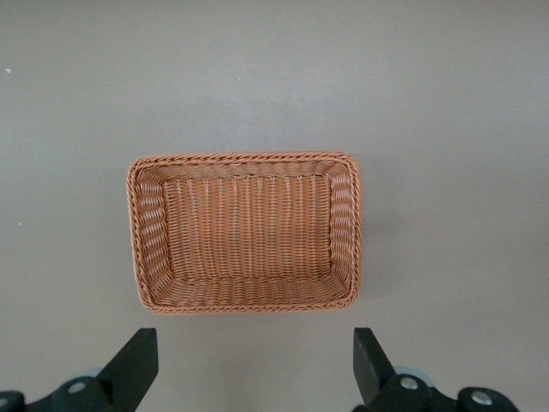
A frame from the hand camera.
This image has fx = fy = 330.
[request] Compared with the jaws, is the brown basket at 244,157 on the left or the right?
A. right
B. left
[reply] B. left
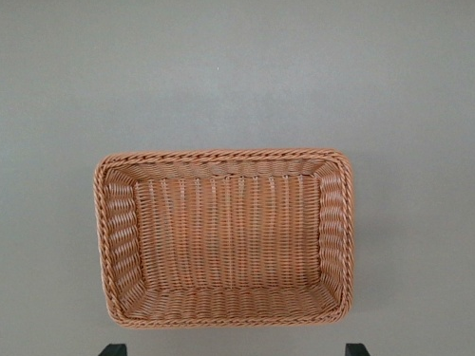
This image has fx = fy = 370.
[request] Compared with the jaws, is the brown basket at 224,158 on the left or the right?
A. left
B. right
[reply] A. left
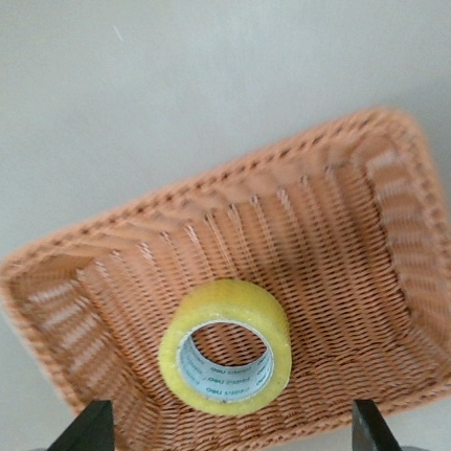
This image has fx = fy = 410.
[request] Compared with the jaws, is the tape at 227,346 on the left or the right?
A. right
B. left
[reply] B. left
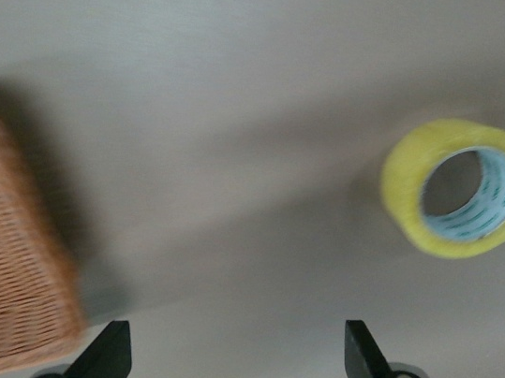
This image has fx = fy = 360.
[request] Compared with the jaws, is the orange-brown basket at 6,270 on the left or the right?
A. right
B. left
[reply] B. left
